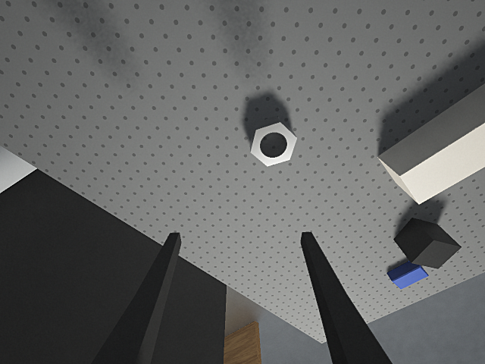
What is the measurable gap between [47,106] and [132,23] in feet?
0.306

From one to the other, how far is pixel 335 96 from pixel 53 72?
20.6 cm

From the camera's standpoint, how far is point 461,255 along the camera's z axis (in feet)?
0.912

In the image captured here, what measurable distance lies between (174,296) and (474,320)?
2328 mm

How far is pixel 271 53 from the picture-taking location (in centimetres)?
16.7

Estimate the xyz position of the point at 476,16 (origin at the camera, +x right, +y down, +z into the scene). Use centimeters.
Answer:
(15.4, -10.9, 15.9)

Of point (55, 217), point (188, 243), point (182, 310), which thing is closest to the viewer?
point (188, 243)

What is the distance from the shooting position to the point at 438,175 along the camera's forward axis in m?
0.181

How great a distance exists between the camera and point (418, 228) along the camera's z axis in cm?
23.7

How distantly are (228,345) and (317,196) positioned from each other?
1885 millimetres

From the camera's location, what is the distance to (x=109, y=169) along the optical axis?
0.696 ft

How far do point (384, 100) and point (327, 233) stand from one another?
0.454 feet

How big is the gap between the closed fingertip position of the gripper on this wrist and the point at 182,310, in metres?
0.451

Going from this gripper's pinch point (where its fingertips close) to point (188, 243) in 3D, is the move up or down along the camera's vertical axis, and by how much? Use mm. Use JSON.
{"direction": "down", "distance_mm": 32}

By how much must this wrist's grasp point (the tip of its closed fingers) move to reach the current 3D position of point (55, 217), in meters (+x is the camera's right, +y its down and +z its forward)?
(-0.339, 0.029, 0.284)

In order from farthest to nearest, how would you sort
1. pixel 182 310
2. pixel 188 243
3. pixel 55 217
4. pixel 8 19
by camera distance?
pixel 182 310 → pixel 55 217 → pixel 188 243 → pixel 8 19

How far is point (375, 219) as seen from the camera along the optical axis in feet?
0.813

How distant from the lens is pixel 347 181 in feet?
0.732

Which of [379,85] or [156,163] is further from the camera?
[156,163]

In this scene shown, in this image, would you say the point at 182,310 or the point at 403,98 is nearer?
the point at 403,98

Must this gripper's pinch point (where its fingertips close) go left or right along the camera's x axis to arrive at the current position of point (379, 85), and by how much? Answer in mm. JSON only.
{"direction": "right", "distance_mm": 103}

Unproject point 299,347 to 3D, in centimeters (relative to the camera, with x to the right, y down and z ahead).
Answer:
(45.1, 130.6, 190.0)

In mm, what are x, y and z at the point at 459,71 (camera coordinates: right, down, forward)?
(158, -80, 176)

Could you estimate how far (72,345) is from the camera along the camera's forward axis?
0.344m

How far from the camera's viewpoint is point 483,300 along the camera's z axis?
1611 mm

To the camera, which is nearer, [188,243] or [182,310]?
[188,243]

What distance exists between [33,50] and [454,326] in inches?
103.05
